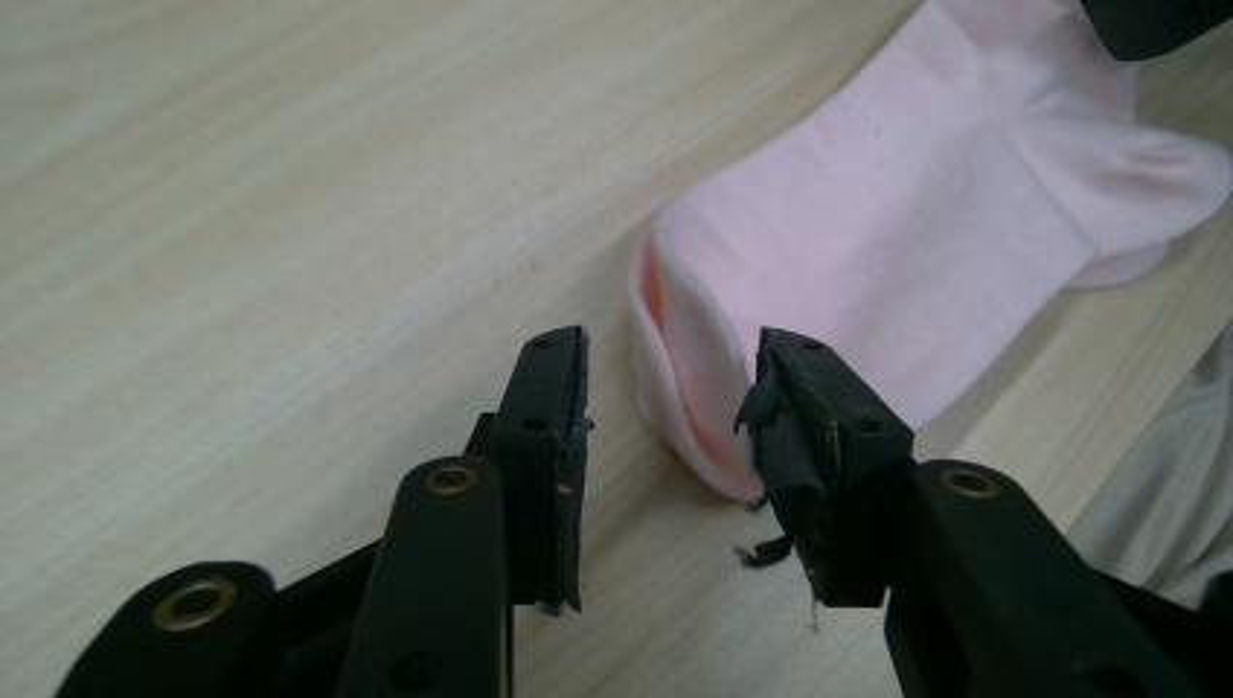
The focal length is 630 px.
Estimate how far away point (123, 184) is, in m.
0.153
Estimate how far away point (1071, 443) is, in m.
0.159
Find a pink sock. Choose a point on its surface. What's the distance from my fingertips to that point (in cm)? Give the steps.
Where the fingertips would meet: at (670, 391), depth ≈ 11.4 cm
Pink sock: at (969, 187), depth ≈ 17.2 cm
Forward = object depth − fingertip depth = 17.2 − 11.4 = 5.8 cm
Right of the fingertips ≈ 8.7 cm
Down from the fingertips ≈ -5.2 cm
Total distance = √(forward² + right² + down²) = √(5.8² + 8.7² + (-5.2)²) = 11.7 cm
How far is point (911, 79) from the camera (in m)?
0.184
